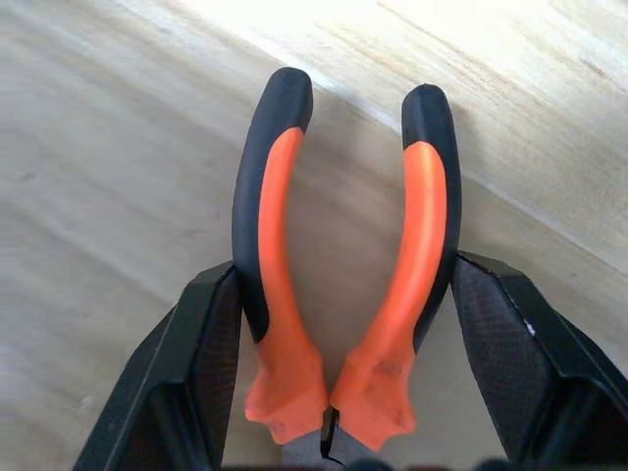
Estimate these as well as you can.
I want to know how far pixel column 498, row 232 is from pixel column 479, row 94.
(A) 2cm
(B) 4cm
B
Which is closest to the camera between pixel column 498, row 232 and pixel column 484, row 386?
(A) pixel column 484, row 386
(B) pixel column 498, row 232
A
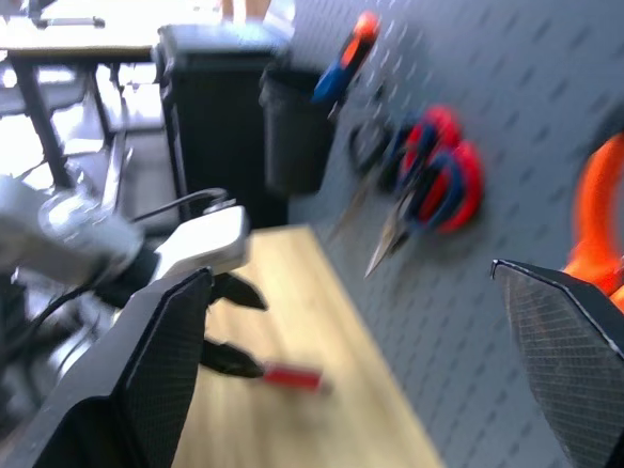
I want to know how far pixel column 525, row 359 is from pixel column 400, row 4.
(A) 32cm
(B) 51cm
A
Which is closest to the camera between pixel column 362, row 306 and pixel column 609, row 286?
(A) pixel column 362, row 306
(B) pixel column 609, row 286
B
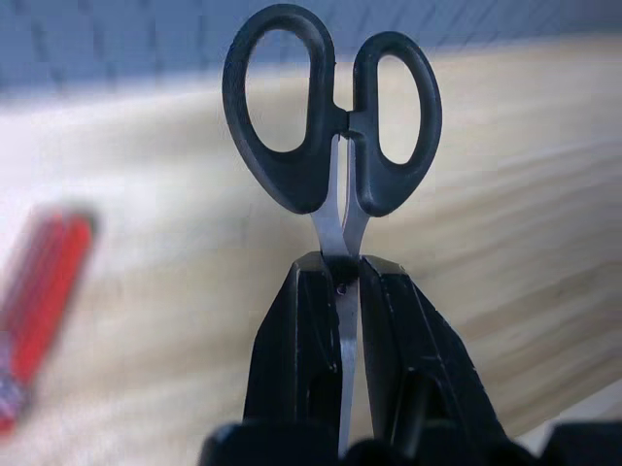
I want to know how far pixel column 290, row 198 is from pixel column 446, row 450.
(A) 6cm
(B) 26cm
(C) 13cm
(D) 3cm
A
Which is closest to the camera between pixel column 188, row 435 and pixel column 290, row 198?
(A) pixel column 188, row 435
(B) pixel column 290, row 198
B
